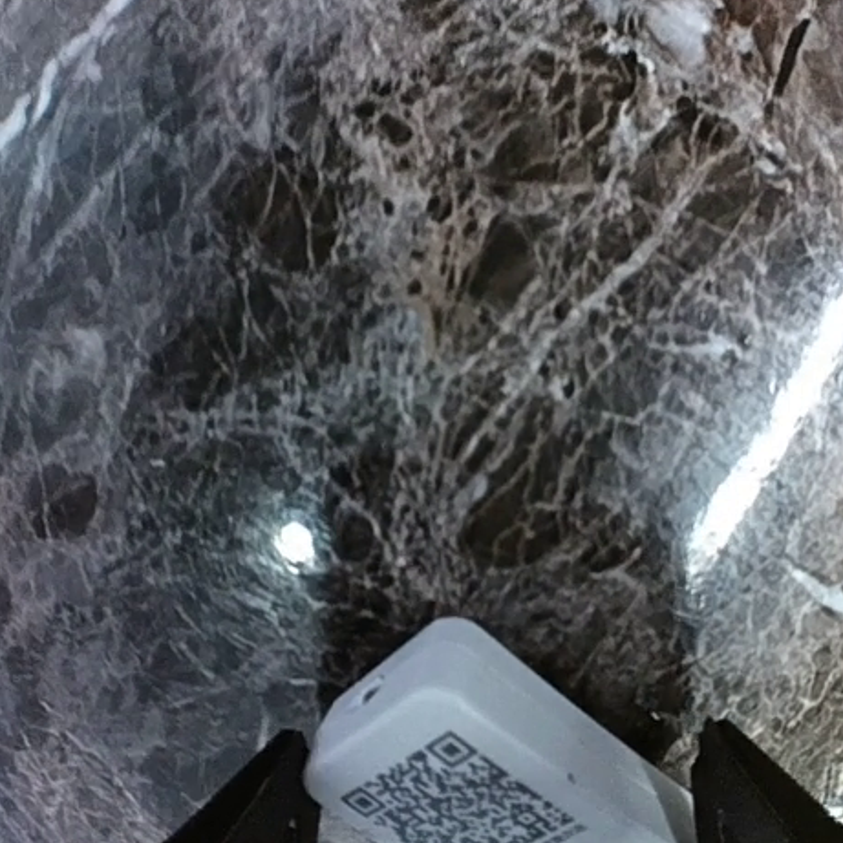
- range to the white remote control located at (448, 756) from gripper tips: 17 millimeters
